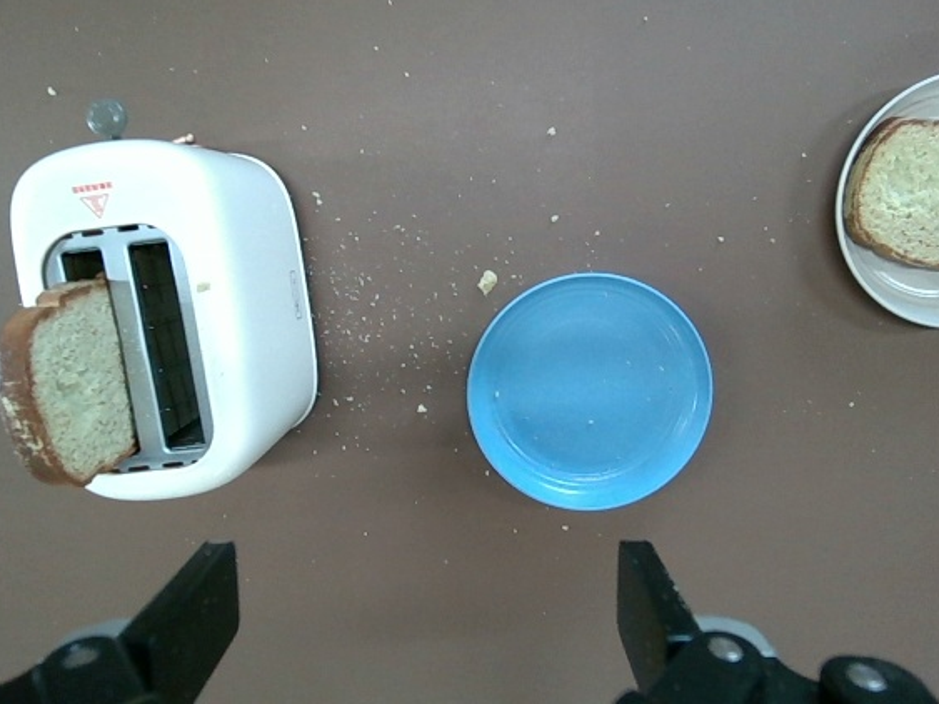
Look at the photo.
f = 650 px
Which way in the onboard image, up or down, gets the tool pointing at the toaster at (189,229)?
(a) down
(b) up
(b) up
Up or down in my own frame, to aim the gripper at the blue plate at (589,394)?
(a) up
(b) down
(b) down
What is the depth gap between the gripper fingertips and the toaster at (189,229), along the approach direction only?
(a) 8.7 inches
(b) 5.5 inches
(a) 8.7 inches
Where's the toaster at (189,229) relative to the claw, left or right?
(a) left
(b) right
(a) left
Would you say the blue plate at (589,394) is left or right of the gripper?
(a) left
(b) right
(b) right
